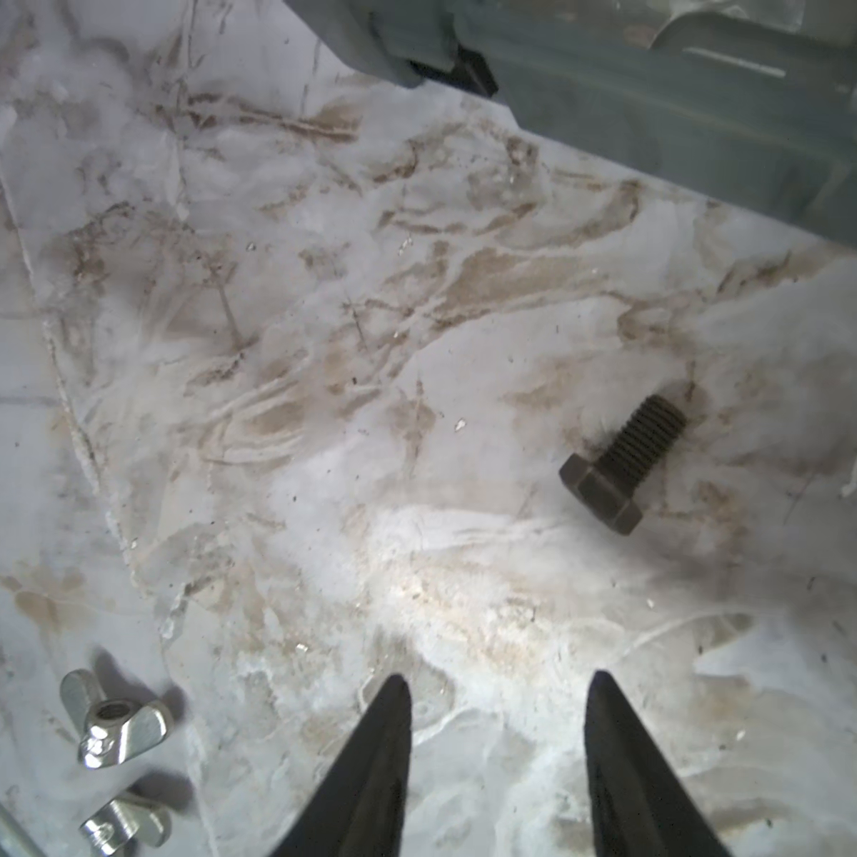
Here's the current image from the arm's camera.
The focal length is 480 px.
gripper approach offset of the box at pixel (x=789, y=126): 1.4 inches
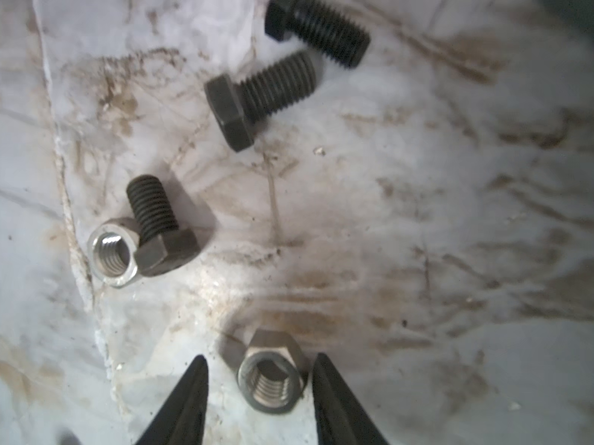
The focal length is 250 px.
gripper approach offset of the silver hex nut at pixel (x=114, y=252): 1.2 inches
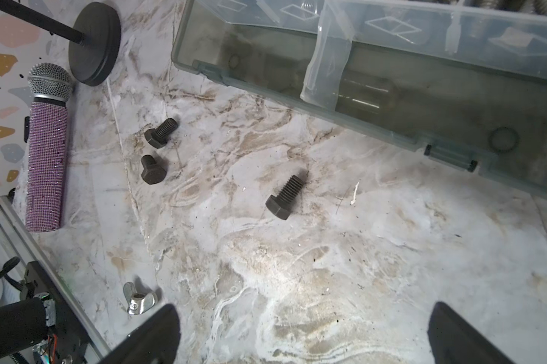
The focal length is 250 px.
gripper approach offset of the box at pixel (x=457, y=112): 4.3 inches
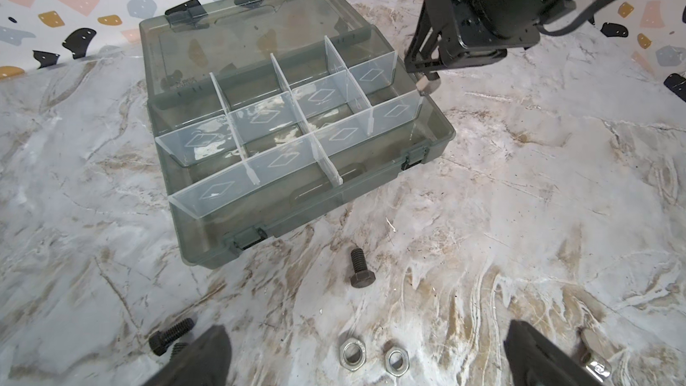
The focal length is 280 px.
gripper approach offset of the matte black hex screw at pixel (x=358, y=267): 6.0 inches
